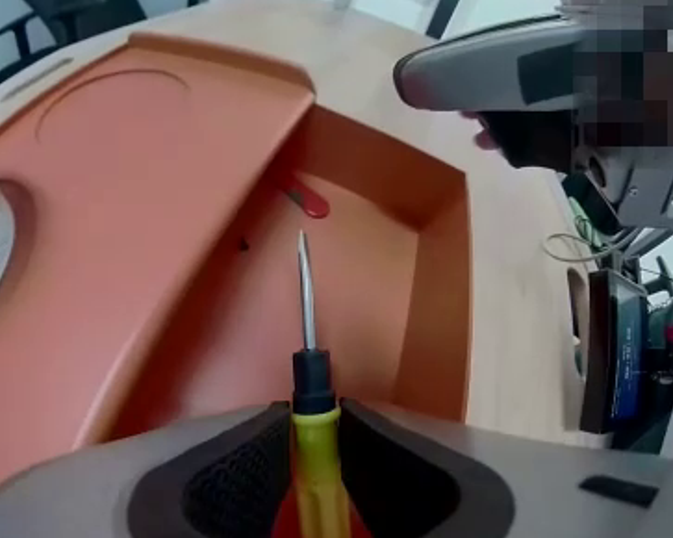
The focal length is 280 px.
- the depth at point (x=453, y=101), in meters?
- It's about 0.104 meters away.
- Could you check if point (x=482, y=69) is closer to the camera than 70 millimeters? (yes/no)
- No.
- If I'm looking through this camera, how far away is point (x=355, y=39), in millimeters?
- Estimated at 428 millimeters.
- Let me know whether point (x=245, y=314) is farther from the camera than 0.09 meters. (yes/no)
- Yes.
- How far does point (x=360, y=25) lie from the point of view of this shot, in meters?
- About 0.499 meters from the camera.
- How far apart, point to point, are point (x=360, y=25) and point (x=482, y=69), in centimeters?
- It comes to 61.2 centimeters.
